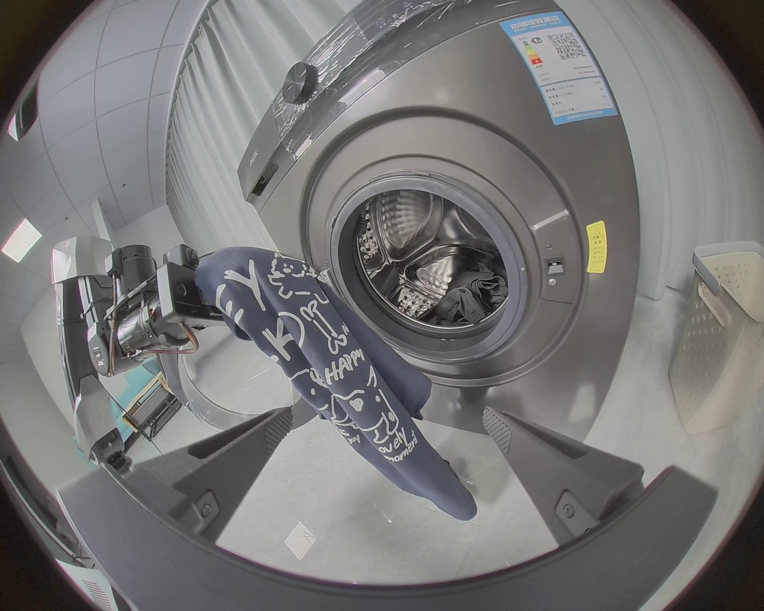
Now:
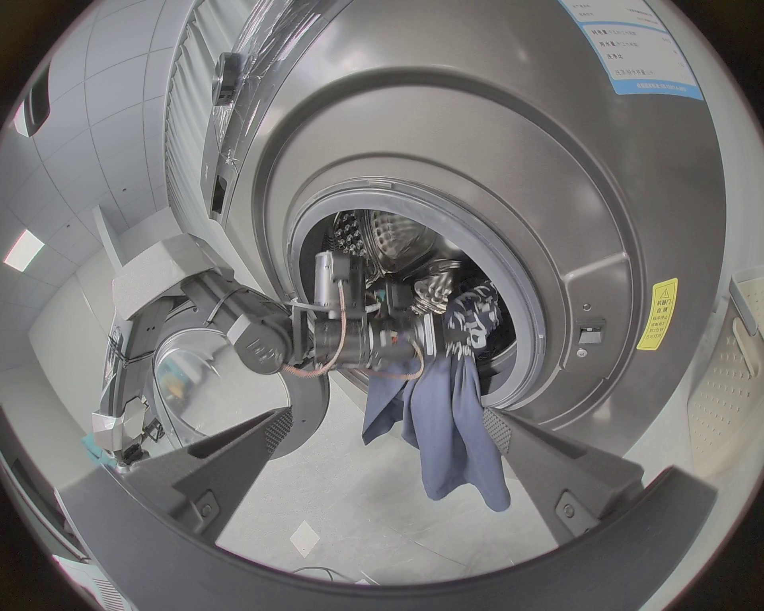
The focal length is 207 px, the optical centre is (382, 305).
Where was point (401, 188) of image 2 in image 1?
[432, 176]
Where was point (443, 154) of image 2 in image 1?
[459, 158]
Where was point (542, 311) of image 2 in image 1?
[521, 251]
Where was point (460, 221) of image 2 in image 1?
[468, 196]
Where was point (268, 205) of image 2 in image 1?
[318, 187]
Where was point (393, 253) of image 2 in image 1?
[399, 244]
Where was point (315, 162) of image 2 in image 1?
[370, 157]
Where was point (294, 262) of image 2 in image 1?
[336, 234]
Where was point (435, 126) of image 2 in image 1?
[456, 141]
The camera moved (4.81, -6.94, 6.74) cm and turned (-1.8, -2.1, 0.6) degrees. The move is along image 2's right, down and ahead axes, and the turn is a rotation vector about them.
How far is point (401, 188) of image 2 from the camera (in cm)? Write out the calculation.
In image 1: (432, 176)
Lens distortion: too large to triangulate
Depth by eye ≈ 12.6 cm
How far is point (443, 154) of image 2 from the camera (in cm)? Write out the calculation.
In image 1: (459, 158)
Lens distortion: too large to triangulate
Depth by eye ≈ 10.1 cm
